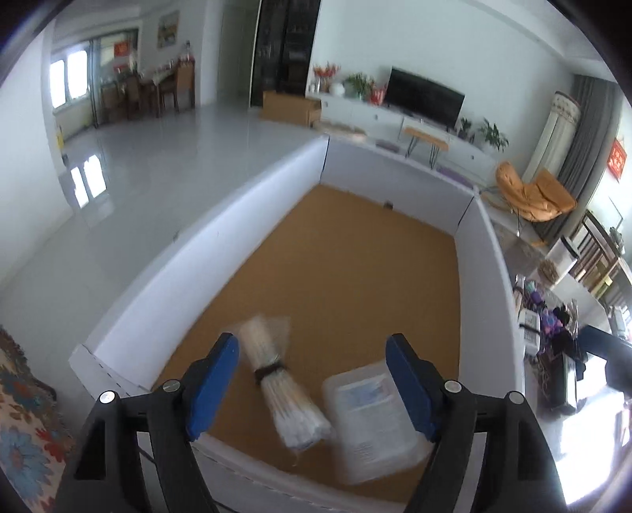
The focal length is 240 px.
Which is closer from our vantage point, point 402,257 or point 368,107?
point 402,257

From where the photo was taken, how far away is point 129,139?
212.8 cm

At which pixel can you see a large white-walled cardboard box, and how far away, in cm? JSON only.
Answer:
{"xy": [205, 253], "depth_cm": 24.4}

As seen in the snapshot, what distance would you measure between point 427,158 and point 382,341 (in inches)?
109.60

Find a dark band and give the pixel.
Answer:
[268,371]

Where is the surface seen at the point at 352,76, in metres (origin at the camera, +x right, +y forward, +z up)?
(0.514, 2.219, 2.402)

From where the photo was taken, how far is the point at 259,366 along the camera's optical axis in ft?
0.652

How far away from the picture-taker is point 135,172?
1647 mm

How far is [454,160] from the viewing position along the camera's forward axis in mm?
2227

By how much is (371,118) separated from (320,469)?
3.049 m

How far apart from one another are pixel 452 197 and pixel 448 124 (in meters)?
2.720

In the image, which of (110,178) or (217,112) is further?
(217,112)

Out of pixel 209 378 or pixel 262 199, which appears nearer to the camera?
pixel 209 378

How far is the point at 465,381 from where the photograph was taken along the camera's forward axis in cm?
23.0

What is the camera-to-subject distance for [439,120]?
2.153 meters

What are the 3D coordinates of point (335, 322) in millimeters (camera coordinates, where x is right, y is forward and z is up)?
(30, 285, -59)

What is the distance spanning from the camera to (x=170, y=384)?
6.7 cm

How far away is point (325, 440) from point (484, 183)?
311.2cm

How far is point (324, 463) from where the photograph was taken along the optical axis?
0.175 metres
